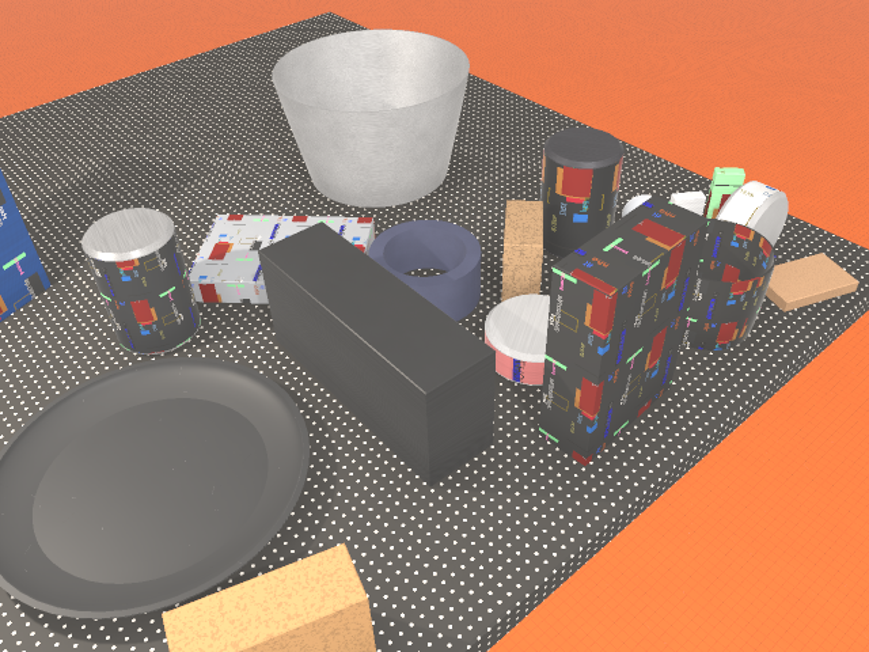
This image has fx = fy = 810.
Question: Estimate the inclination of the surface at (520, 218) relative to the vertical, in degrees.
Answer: about 90°

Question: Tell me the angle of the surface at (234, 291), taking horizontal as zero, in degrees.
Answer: about 90°

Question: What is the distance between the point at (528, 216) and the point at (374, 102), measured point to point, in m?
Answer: about 0.34 meters

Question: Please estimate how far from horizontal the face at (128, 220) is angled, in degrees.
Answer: about 0°

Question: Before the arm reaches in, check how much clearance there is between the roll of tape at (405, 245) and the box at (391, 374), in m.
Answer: about 0.03 meters

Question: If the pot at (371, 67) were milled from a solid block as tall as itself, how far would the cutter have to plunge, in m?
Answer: about 0.12 meters

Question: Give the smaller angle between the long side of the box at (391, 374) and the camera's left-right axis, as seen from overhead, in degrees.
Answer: about 50°

